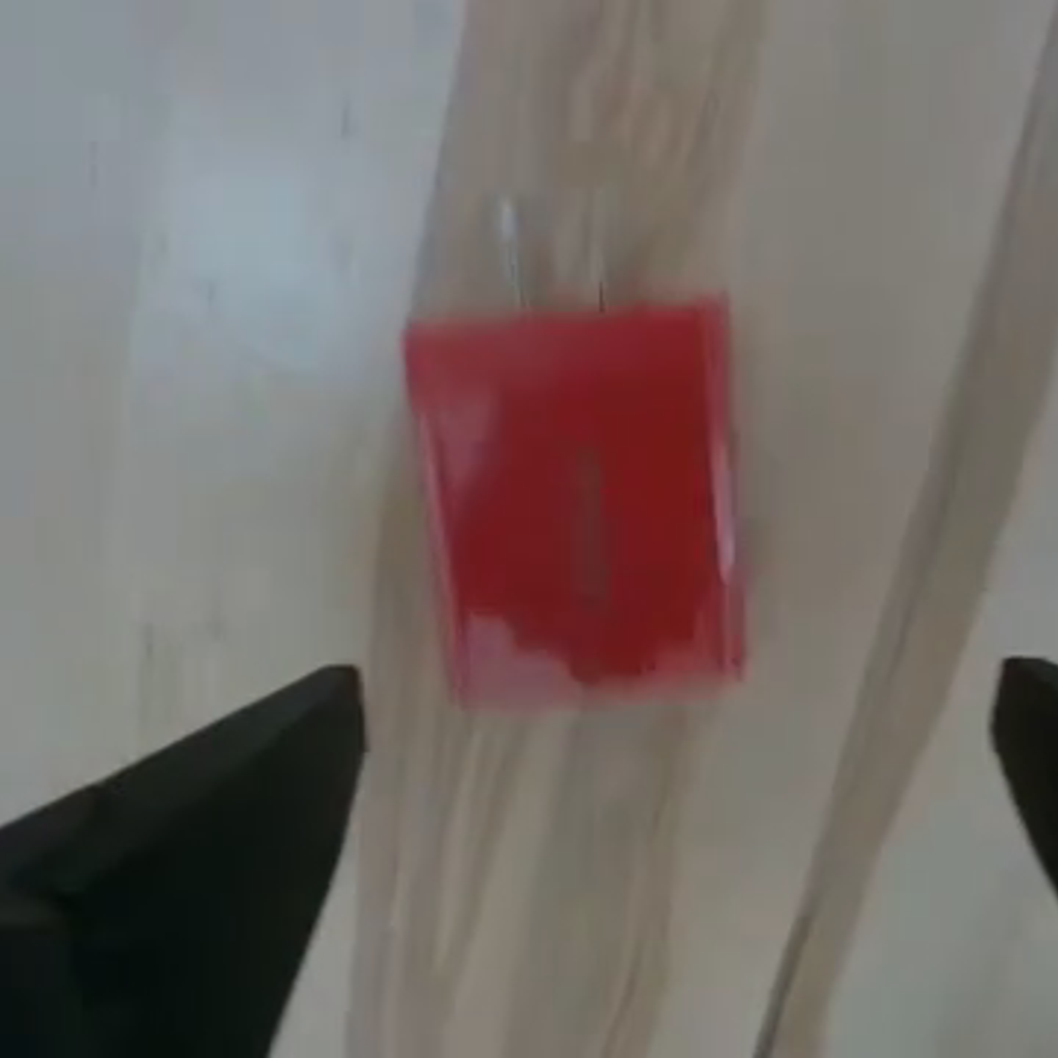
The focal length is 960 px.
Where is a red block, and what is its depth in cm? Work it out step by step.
Pixel: (571, 401)
Endpoints: (565, 315), (593, 687)
Size in the image = √((593 - 565)² + (687 - 315)²) = 373 px
Actual size ≈ 5.3 cm
Distance from the camera = focal length · actual size / size in the image = 960 · 5.3 / 373 = 13.6 cm
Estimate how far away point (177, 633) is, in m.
0.163
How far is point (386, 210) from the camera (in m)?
0.151
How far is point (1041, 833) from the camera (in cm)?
9.8
